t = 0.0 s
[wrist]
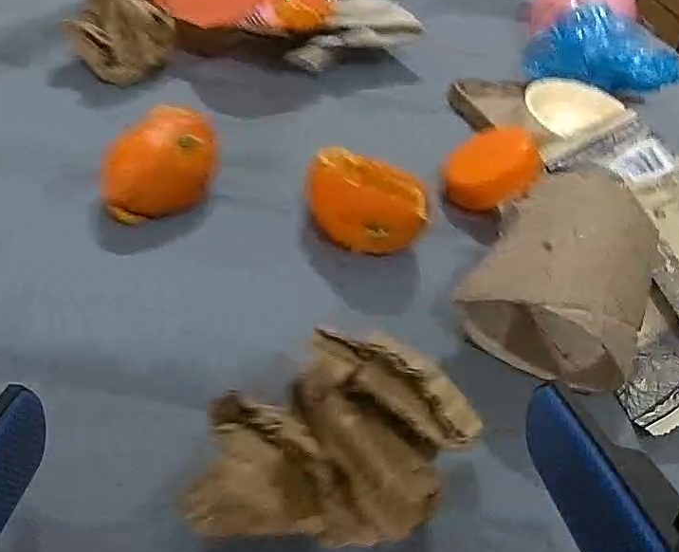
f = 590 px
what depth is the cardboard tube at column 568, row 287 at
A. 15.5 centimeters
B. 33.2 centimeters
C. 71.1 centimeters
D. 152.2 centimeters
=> A. 15.5 centimeters
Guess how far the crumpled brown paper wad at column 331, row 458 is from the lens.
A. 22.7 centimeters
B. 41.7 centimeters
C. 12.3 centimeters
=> C. 12.3 centimeters
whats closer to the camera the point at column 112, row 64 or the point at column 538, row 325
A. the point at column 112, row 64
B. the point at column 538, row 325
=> B. the point at column 538, row 325
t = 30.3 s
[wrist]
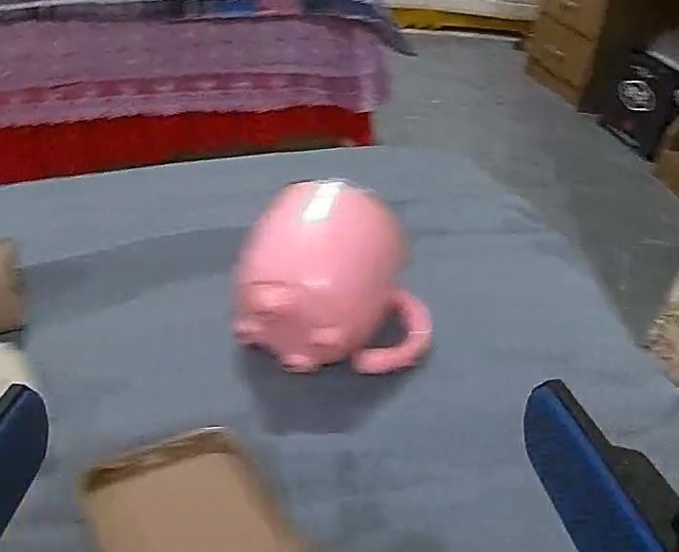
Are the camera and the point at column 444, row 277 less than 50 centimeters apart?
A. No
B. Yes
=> B. Yes
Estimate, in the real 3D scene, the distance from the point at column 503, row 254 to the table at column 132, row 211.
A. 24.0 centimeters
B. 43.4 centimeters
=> A. 24.0 centimeters
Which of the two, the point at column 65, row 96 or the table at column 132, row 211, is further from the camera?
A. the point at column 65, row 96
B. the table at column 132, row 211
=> A. the point at column 65, row 96
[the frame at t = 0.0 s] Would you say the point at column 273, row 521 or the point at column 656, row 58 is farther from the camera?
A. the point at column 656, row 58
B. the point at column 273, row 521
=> A. the point at column 656, row 58
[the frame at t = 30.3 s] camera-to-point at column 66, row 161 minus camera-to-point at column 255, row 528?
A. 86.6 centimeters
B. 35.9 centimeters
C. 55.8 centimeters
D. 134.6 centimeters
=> A. 86.6 centimeters
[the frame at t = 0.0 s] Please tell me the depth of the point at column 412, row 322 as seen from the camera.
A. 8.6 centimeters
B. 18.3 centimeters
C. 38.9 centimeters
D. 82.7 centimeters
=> B. 18.3 centimeters
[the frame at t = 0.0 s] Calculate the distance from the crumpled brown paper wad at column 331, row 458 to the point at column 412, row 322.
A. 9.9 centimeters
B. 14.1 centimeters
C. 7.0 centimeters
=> C. 7.0 centimeters
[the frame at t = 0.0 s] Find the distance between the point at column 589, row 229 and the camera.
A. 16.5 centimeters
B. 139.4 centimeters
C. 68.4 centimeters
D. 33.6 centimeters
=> A. 16.5 centimeters
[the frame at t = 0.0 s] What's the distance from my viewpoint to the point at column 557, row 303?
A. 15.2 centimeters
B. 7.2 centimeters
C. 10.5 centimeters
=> A. 15.2 centimeters
